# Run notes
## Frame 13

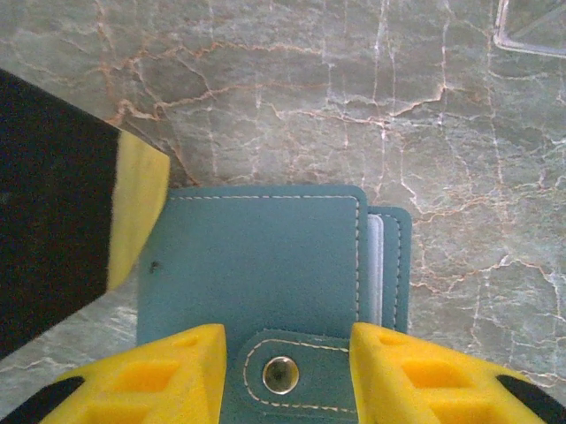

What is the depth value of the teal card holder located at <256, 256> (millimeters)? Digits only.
100
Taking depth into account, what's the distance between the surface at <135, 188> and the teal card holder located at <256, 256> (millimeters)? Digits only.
39
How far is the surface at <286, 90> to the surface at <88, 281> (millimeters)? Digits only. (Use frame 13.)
80
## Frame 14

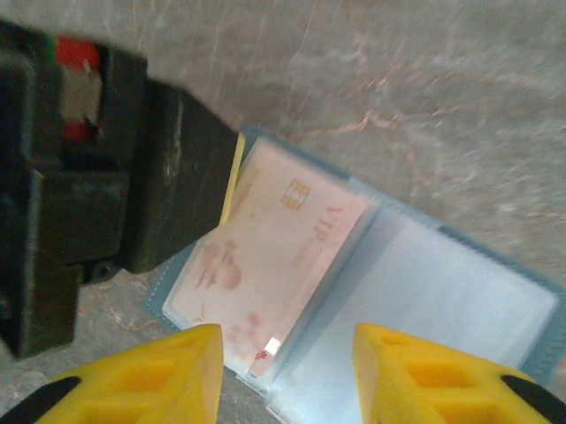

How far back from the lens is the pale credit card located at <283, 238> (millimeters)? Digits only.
146
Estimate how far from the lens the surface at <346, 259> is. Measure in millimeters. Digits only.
146
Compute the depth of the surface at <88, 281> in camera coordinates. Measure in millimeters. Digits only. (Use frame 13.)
70
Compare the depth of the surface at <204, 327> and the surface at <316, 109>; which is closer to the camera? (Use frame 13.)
surface at <204, 327>
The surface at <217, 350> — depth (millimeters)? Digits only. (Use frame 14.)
89
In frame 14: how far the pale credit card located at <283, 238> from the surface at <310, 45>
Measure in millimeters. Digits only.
92
